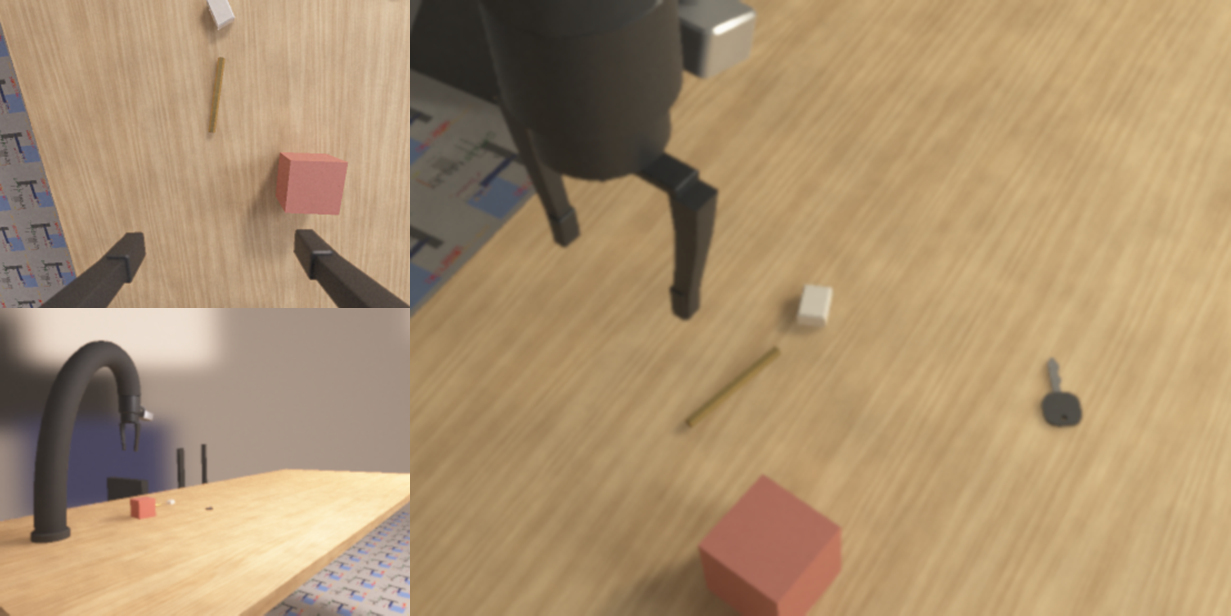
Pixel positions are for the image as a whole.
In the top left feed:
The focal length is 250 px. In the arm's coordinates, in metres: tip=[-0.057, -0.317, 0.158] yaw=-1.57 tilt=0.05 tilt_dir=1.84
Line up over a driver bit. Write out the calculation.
Driver bit: at (217, 93)
Where the gripper would land: (225, 161)
Offset right in the image ~ -0.009 m
Offset up in the image ~ 0.077 m
Image right, in the arm's axes = (cos(yaw), sin(yaw)) = (cos(-1.57), sin(-1.57)) = (0.001, -1.000)
Image up, in the arm's axes = (-sin(yaw), cos(yaw)) = (1.000, 0.001)
Move = offset right * image right + offset up * image up = -0.009 * (0.001, -1.000) + 0.077 * (1.000, 0.001) = (0.077, 0.009) m
Goal = tip + move = (-0.057, -0.317) + (0.077, 0.009) = (0.020, -0.308) m
Length of the move = sqrt(0.077**2 + 0.009**2) = 0.078 m
Lined up before the move (within 0.02 m)? 0.078 >= 0.02, so no
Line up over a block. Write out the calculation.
Block: at (310, 182)
Where the gripper would land: (225, 161)
Offset right in the image ~ 0.085 m
Offset up in the image ~ -0.012 m
Image right, in the arm's axes = (cos(yaw), sin(yaw)) = (cos(-1.57), sin(-1.57)) = (0.001, -1.000)
Image up, in the arm's axes = (-sin(yaw), cos(yaw)) = (1.000, 0.001)
Move = offset right * image right + offset up * image up = 0.085 * (0.001, -1.000) + (-0.012) * (1.000, 0.001) = (-0.012, -0.085) m
Goal = tip + move = (-0.057, -0.317) + (-0.012, -0.085) = (-0.069, -0.402) m
Length of the move = sqrt((-0.012)**2 + (-0.085)**2) = 0.086 m
Lined up before the move (within 0.02 m)? 0.086 >= 0.02, so no
